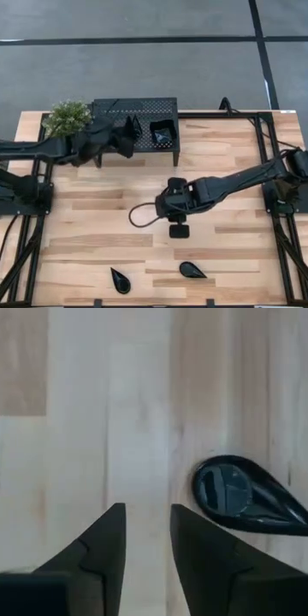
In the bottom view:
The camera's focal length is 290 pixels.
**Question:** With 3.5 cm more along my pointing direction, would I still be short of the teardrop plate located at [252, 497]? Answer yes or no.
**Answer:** Yes

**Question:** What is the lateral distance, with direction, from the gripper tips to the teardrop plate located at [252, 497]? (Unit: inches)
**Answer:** From here, 3 in right.

